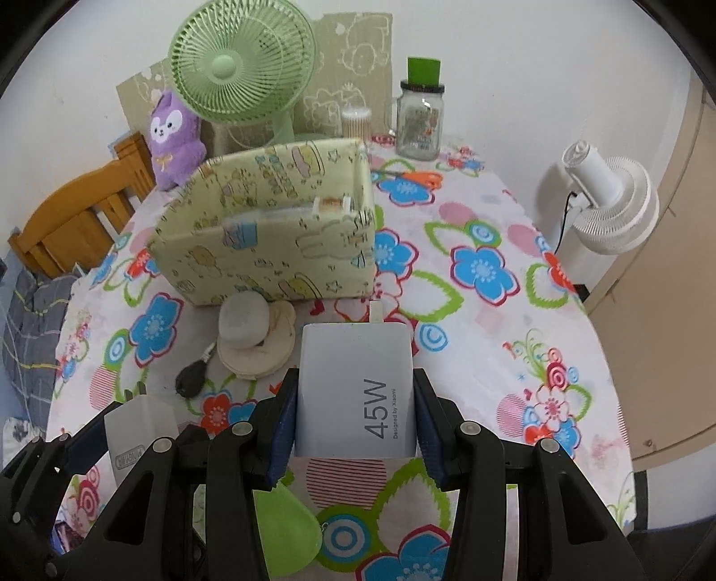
> what depth is the surface at 477,299 at
Report lengths in millimeters.
About 254 millimeters.
> Estimate the camera's range to the surface at 569,170. Report lengths in millimeters.
About 425 millimeters.
> Verify: the surface at 200,413 has smaller depth from the camera than the surface at 563,262. True or false?
True.
> How far does the camera sit from the surface at 187,299? Report lengths in millimeters.
About 251 millimeters.
